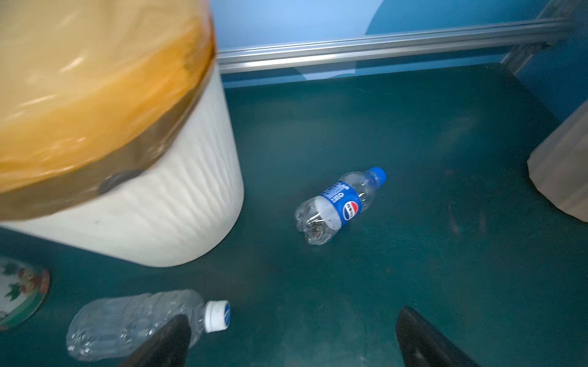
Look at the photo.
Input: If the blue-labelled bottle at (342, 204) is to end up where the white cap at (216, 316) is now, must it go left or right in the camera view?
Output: left
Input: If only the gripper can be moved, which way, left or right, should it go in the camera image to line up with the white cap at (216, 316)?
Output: left
